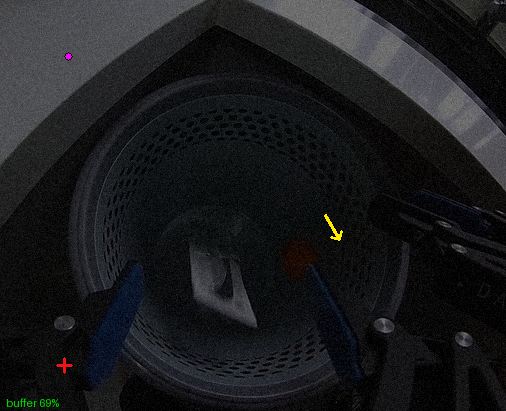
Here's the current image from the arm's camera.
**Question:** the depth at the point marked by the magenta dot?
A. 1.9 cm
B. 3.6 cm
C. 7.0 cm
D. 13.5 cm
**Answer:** D

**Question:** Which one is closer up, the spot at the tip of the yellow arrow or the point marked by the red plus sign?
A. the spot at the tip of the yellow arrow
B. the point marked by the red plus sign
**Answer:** B

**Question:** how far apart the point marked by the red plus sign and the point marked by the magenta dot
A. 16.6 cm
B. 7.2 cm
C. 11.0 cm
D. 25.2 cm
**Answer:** A

